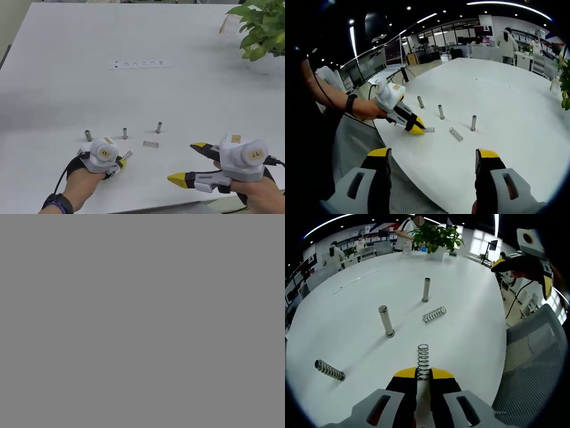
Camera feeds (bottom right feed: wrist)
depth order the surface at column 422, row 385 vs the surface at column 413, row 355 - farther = the surface at column 413, row 355
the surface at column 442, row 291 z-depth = 262 mm
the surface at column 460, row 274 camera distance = 413 mm
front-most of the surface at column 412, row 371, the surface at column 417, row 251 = the surface at column 412, row 371
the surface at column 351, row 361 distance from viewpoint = 110 mm
